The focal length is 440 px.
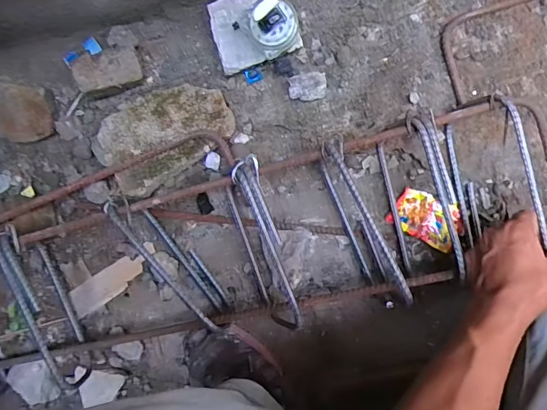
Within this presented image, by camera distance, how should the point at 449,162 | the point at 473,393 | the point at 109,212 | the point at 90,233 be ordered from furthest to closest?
the point at 90,233, the point at 449,162, the point at 109,212, the point at 473,393

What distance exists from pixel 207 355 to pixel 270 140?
0.973 feet

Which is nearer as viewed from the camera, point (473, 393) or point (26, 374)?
point (473, 393)

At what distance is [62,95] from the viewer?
0.600 meters

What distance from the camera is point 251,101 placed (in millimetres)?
587

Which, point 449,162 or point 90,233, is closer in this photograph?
point 449,162

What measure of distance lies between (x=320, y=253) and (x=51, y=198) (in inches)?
14.01

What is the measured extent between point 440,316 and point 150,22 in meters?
0.540

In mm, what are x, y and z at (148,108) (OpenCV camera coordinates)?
(-159, -122, 558)

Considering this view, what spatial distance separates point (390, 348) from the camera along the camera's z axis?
1.885ft

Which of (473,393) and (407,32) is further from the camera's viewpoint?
(407,32)

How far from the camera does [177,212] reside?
1.979 ft

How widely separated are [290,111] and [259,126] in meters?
0.046

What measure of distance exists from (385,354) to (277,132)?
1.079 feet

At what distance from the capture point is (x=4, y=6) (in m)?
0.511

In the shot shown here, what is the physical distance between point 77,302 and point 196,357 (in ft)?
0.626

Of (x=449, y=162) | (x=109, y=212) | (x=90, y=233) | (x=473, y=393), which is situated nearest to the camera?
(x=473, y=393)

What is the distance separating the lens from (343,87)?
1.869 feet

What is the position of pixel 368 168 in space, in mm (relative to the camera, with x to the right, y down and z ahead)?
(125, -49, 576)

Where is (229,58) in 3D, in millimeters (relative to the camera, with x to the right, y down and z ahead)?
(-56, -186, 558)

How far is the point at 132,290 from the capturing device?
2.016 ft

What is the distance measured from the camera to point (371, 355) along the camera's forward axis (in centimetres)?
58.0

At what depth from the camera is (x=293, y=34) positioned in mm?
525
